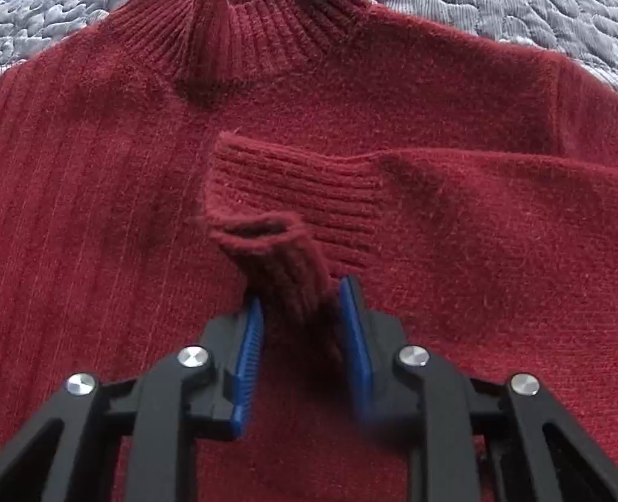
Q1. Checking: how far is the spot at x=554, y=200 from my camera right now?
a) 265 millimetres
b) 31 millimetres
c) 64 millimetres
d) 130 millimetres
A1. d

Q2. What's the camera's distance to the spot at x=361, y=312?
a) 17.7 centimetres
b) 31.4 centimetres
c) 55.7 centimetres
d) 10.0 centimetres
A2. d

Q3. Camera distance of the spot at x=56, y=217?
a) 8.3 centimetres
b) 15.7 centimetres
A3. b

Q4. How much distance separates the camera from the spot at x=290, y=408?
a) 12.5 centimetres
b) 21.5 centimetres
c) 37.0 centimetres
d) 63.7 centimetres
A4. a

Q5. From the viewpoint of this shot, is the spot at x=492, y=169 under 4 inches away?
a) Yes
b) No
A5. b

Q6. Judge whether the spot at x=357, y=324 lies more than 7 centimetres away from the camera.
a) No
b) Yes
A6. b

